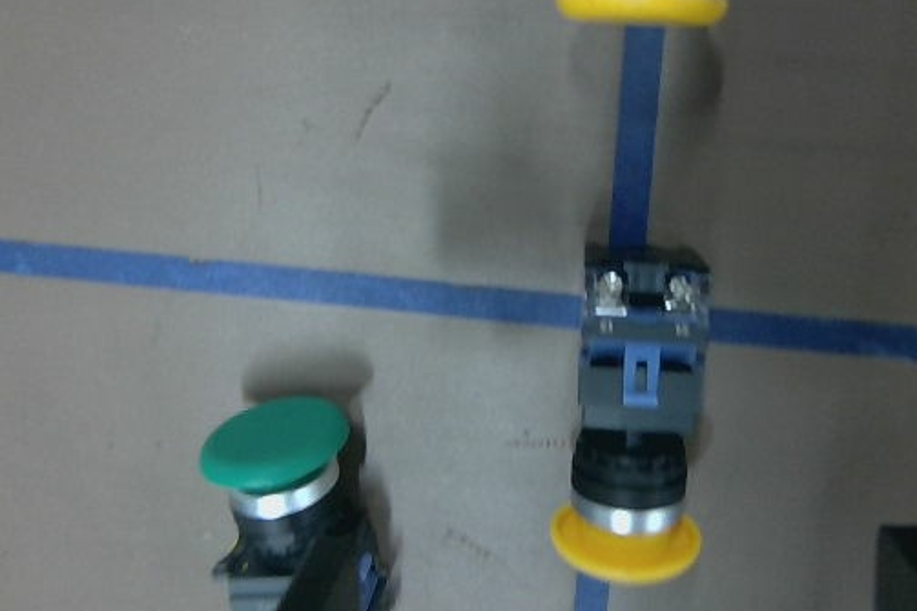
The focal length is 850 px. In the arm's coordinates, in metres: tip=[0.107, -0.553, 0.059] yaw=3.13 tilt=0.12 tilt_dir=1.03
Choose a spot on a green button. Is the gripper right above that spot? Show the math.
Green button: pixel (278, 444)
Spot straight below the gripper: (608, 446)
Offset right in the picture ≈ -0.085 m
Offset up in the picture ≈ -0.004 m
Picture right, in the arm's axes = (cos(yaw), sin(yaw)) = (cos(3.13), sin(3.13)) = (-1.000, 0.012)
Picture up, in the arm's axes = (-sin(yaw), cos(yaw)) = (-0.012, -1.000)
Move = offset right × picture right + offset up × picture up = -0.085 × (-1.000, 0.012) + (-0.004) × (-0.012, -1.000) = (0.085, 0.003) m
Target = tip + move = (0.107, -0.553) + (0.085, 0.003) = (0.192, -0.550) m
Length of the move = √(0.085² + 0.003²) = 0.085 m
Lined up (within 0.02 m)? 0.085 ≥ 0.02, so no
